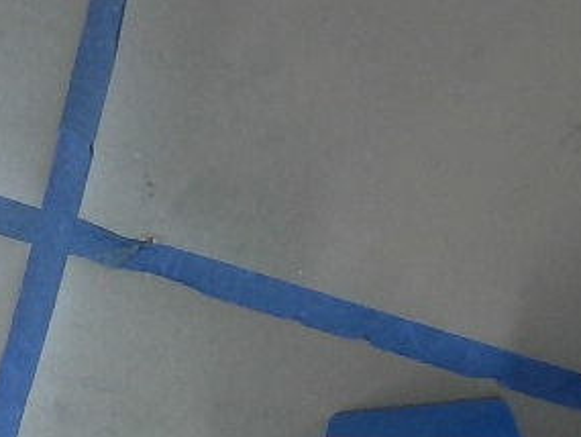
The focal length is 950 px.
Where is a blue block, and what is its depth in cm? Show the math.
Pixel: (416, 421)
Edge pixels: (331, 417), (514, 420)
Apparent span = √((514 − 331)² + (420 − 417)²) = 183 px
Actual span ≈ 4.8 cm
Depth = focal length × actual span ÷ apparent span = 950 × 4.8 ÷ 183 = 24.9 cm
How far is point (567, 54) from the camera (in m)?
0.238
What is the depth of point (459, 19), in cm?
23.8
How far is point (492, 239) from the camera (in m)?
0.245
